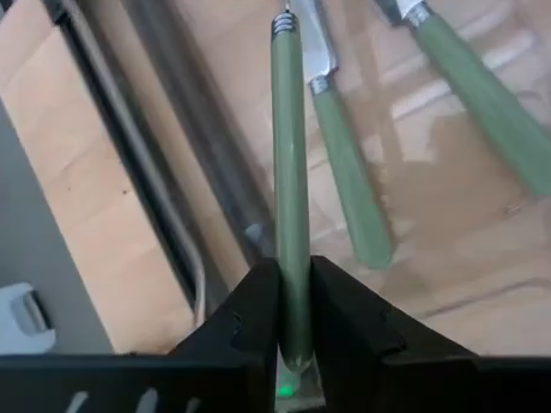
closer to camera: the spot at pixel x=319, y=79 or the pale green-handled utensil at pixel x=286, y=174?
the pale green-handled utensil at pixel x=286, y=174
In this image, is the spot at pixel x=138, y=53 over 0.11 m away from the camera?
yep
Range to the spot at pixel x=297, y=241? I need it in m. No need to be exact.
0.10 m
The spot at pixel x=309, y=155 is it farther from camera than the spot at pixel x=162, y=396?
yep
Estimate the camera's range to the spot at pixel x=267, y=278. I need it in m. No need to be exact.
0.09 m
